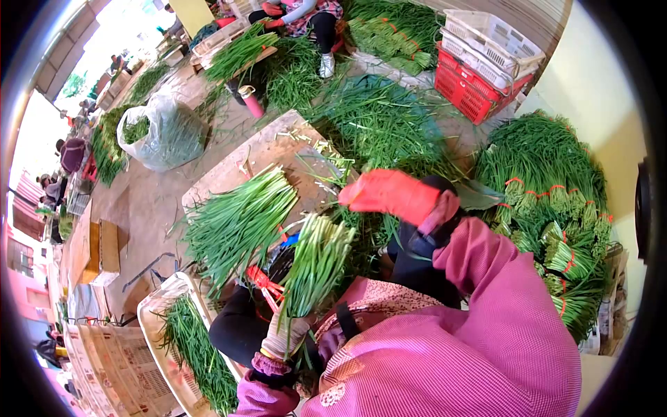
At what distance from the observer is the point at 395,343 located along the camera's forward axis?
9.60 inches

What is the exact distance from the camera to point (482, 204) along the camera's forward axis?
697mm

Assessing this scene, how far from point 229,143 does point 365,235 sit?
1.044 meters

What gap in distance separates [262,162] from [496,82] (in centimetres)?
113.3

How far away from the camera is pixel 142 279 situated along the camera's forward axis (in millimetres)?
1011

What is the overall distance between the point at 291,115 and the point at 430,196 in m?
0.671

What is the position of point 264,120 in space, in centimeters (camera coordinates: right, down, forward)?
(-40.8, -58.6, 125.4)

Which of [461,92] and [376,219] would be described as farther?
[461,92]

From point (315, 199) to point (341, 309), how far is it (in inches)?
13.49

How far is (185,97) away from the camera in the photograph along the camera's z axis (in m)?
1.567

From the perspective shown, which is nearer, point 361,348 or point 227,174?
point 361,348

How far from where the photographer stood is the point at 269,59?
1.070 meters

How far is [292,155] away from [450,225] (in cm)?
57.2

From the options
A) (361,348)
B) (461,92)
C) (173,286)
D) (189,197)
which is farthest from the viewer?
(461,92)

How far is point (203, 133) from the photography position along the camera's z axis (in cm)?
120.6

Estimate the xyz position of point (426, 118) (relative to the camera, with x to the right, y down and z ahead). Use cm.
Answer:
(54.5, -50.9, 100.7)

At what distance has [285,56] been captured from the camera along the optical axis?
3.510 ft

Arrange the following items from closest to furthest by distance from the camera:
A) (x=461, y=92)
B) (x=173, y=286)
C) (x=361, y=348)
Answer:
(x=361, y=348) < (x=173, y=286) < (x=461, y=92)

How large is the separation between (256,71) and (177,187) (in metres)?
0.951

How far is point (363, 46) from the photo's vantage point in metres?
1.252

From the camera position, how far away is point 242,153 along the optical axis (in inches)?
30.50

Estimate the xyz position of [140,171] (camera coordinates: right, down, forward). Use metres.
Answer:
(-1.703, -0.363, 1.356)

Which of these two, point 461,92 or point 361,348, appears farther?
point 461,92
